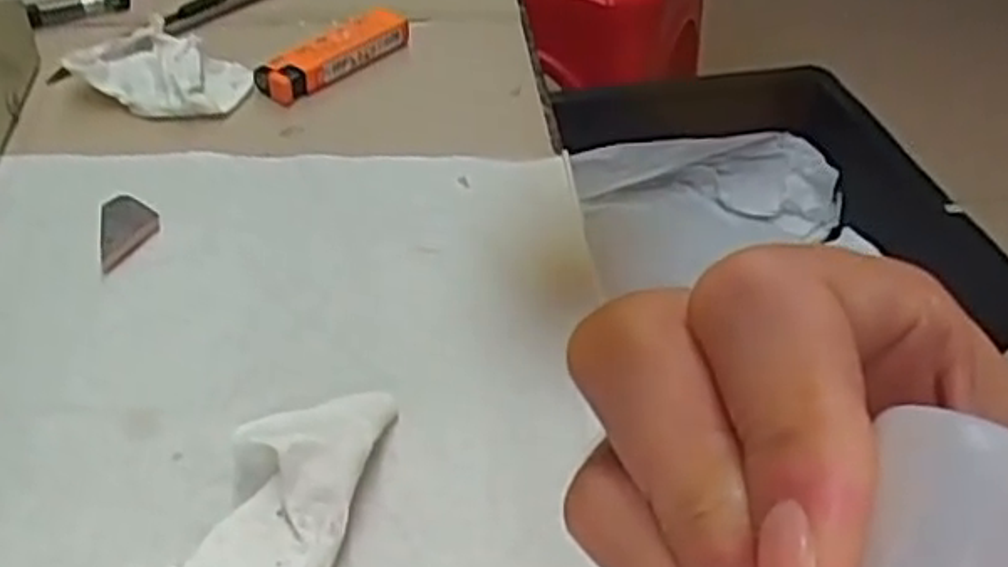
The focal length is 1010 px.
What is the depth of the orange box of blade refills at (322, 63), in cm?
47.7
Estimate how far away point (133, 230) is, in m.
0.385
